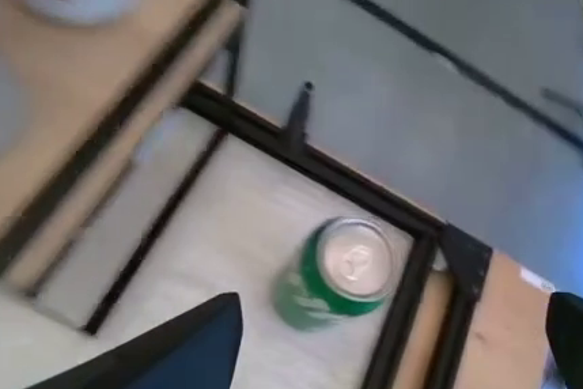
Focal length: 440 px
The green can near (x=336, y=282) left of the gripper?
yes
how far till the fingertips are even with the green can near (x=336, y=282)
I need it in centimetres.
The green can near (x=336, y=282) is 14.3 cm ahead.
